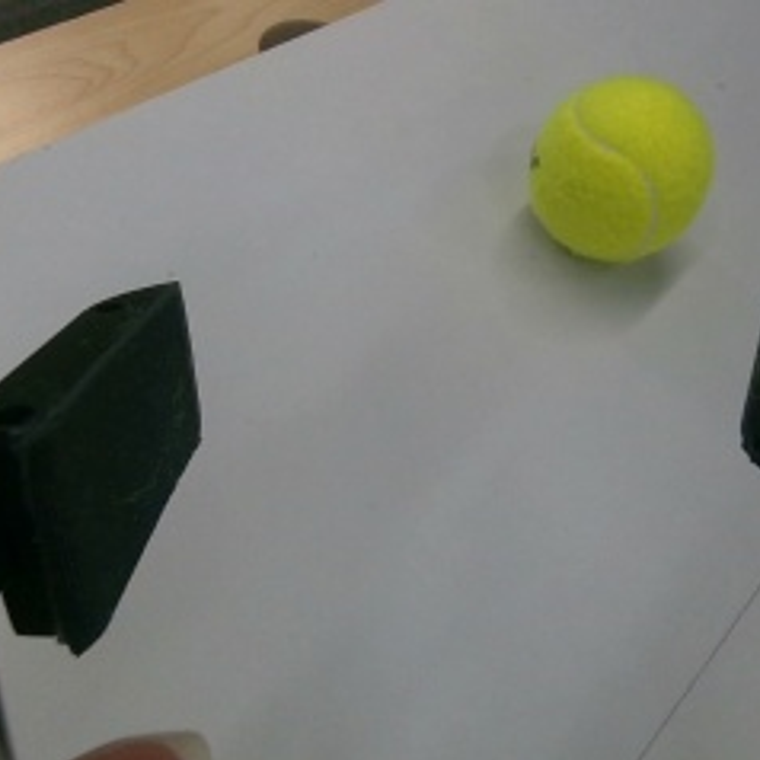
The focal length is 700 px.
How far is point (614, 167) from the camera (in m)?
0.233
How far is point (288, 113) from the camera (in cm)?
30.3
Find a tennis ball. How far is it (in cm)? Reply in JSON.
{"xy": [624, 154], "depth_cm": 23.2}
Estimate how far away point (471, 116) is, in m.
0.317
